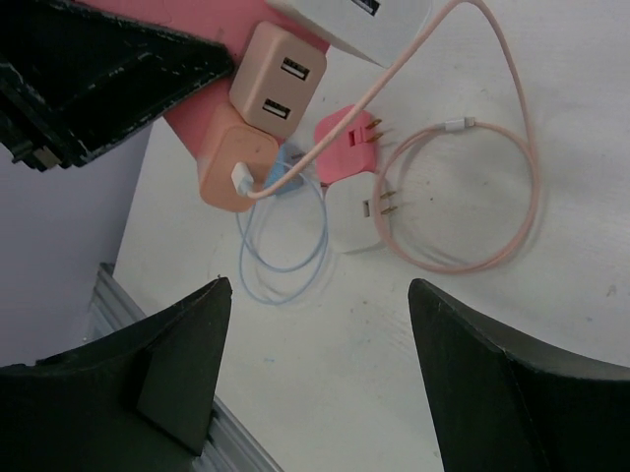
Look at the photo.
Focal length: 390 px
Q1. Give the range difference of point 419,417 relative to point 515,436. I need it in meters. Digits only.
A1. 0.219

Q2. So which is further, point 388,117 or point 497,147?
A2. point 388,117

Q3. At what distance from the camera does point 485,182 appear (meters)? Digits only.
A3. 0.274

Q4. In this picture, how far from the camera is point 564,30 (meters)? Digits only.
A4. 0.252

Q5. I want to know how far point 134,212 is from the camera. I need it in meters. Digits only.
A5. 0.631

Q6. I'm wondering how far point 388,117 is from point 419,417. I need it in meters. Digits only.
A6. 0.243

Q7. In three-dimensional space, how far apart are point 134,212 and point 485,182 (meters)? Digits only.
A7. 0.554

Q8. In the actual world, point 564,30 is how far from point 497,147 (meters)? Digits only.
A8. 0.083

